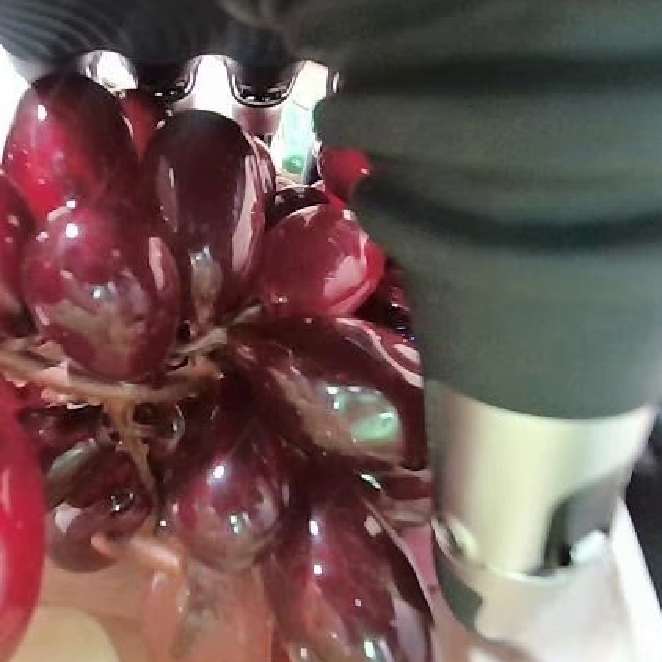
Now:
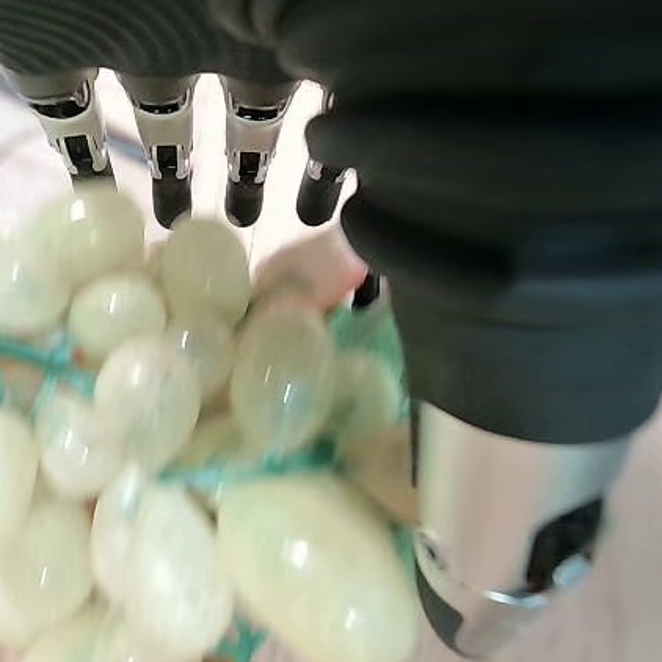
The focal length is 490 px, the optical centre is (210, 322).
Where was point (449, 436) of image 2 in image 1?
on the gripper
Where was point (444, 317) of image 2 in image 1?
on the gripper
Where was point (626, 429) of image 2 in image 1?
on the gripper
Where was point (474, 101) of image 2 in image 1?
on the gripper
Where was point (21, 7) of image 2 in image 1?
on the gripper
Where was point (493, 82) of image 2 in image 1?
on the gripper
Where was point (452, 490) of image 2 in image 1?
moved
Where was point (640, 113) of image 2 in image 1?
on the gripper
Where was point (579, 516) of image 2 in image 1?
on the gripper
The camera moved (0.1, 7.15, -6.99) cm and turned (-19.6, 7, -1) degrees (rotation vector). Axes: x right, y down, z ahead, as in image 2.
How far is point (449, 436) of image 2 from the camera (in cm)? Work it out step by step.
Match in image 1: it moves with the camera, so can't triangulate
Depth by eye: about 6.7 cm
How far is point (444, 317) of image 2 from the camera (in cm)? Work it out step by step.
Match in image 1: it moves with the camera, so can't triangulate
Depth by eye: about 5.8 cm
